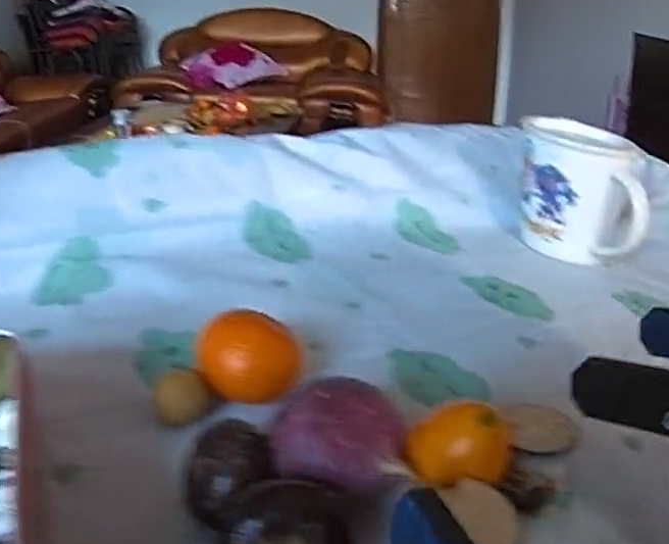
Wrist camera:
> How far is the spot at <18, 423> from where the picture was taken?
0.175 m or so.
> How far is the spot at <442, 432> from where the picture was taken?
0.202 m or so.
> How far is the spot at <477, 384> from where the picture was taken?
0.306 m or so.
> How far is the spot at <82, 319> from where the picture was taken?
0.327 m or so.
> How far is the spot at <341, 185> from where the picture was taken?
0.483 m or so.
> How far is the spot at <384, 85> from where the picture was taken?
4.282 m or so.
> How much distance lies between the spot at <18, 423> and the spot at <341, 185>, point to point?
0.345 m
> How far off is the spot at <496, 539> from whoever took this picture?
0.170 m or so.
